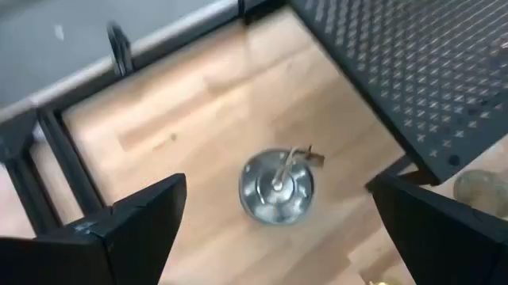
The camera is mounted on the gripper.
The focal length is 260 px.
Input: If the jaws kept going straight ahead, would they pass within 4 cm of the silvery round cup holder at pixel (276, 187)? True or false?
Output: False
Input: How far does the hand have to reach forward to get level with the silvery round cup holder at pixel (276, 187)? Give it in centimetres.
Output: Around 17.4 cm
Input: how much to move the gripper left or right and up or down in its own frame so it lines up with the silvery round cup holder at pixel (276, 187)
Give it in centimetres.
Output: Right: 1.4 cm, then down: 9.6 cm
